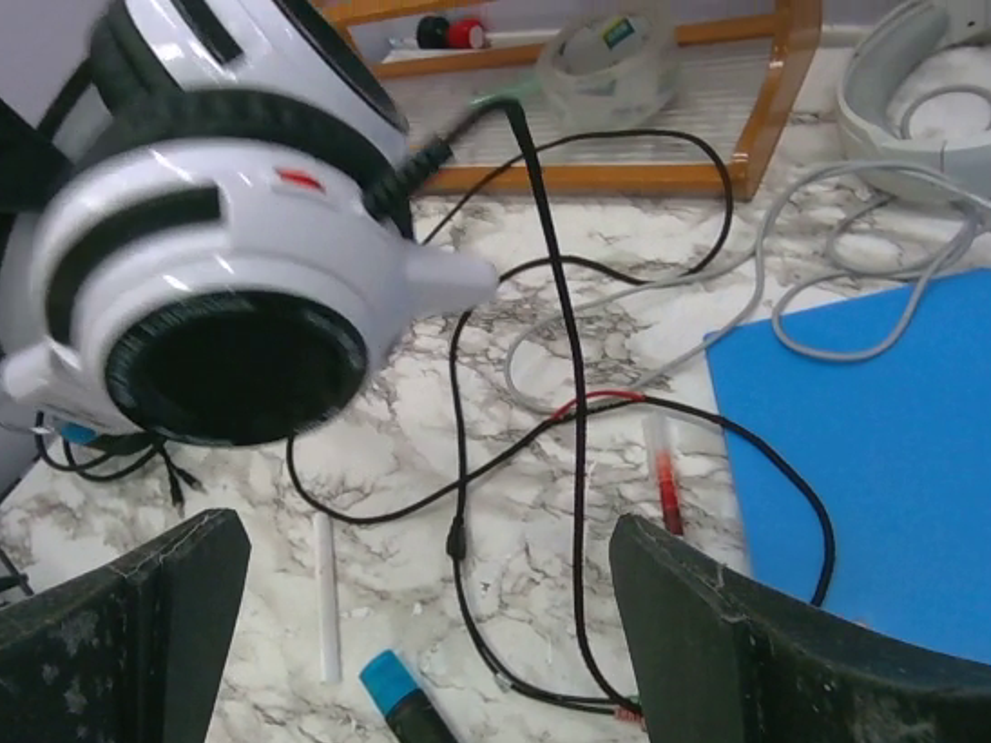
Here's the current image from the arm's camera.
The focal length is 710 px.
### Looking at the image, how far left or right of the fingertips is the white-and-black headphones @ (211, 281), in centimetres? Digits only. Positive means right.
-4.5

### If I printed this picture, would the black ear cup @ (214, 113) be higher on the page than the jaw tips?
yes

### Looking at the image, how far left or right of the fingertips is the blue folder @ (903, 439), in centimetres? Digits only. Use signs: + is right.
24.3

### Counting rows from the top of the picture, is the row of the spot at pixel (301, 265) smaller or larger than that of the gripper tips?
smaller

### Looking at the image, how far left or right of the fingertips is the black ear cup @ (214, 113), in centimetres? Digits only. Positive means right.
-4.7

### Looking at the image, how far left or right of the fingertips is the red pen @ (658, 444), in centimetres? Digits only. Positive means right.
13.7

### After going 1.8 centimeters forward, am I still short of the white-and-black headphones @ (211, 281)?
yes

